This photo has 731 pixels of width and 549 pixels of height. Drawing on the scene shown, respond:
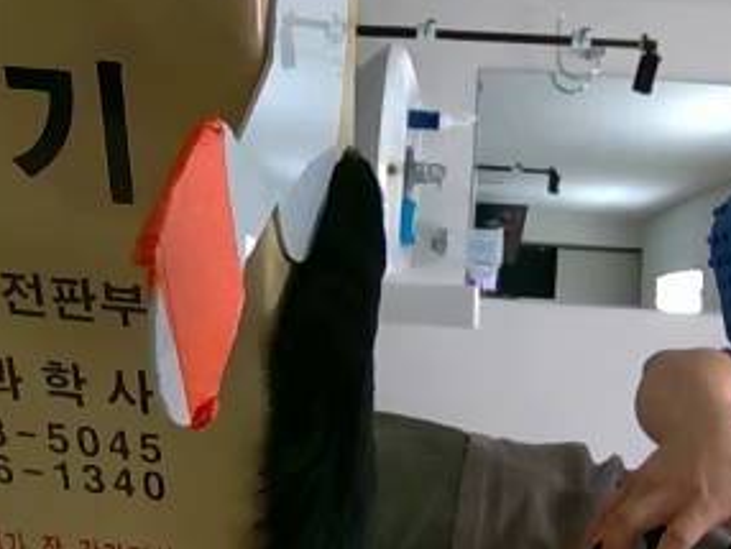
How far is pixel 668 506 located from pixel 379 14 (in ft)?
6.937

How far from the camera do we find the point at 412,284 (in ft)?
7.412

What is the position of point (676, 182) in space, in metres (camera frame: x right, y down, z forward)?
(0.998, -0.298, 3.169)

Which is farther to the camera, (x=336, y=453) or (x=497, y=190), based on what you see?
(x=497, y=190)

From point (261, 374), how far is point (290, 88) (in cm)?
4.2

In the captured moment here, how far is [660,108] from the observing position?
2641 millimetres

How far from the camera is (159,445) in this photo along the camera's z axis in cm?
15.7

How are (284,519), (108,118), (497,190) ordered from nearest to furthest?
(108,118)
(284,519)
(497,190)

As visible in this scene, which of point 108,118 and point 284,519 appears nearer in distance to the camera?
point 108,118

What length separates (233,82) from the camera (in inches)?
4.83

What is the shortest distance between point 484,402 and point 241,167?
8.096 feet

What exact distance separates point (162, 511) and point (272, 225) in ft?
0.185

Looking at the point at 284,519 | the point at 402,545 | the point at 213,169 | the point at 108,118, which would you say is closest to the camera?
the point at 213,169

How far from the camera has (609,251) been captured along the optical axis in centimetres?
305.2

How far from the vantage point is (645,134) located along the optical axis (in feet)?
9.320

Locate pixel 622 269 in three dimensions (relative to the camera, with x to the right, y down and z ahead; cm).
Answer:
(78.4, -1.9, 303.9)

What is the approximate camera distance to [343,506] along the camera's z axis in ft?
0.540

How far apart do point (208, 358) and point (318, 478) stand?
0.061 m

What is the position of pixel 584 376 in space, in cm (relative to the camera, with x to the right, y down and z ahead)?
(54.7, 25.2, 251.8)

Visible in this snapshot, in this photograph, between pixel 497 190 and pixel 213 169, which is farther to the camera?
pixel 497 190

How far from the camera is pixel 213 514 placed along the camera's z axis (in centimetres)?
16.3

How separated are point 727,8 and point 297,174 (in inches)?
102.51

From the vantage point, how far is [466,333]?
2552mm
